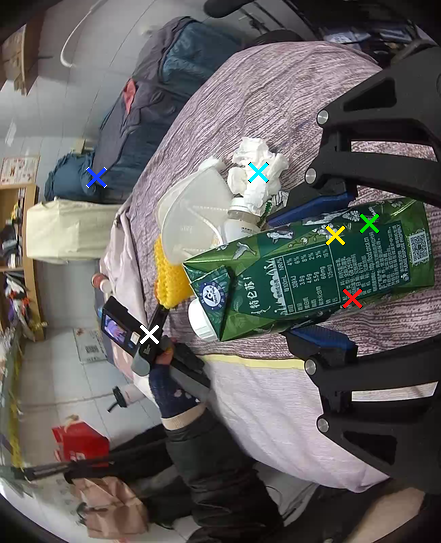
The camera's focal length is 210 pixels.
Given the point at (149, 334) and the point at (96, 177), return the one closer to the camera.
Out of the point at (149, 334) and the point at (96, 177), closest to the camera is the point at (149, 334).
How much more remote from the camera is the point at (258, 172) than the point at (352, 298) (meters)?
Relative to the point at (352, 298), the point at (258, 172) is further back by 0.102 metres.
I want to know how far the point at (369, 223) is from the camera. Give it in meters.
In camera coordinates, the point at (369, 223) has a depth of 0.072 metres.
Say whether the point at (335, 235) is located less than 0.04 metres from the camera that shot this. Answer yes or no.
no
